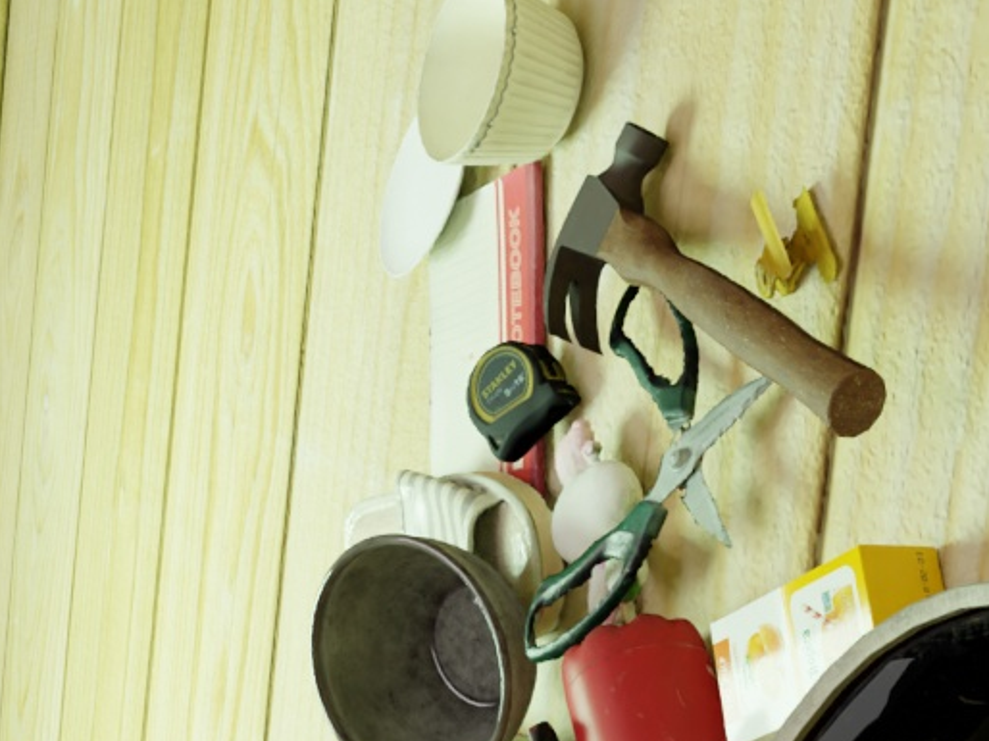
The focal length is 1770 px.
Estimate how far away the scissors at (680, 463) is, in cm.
88.9
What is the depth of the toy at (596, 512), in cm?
93.7
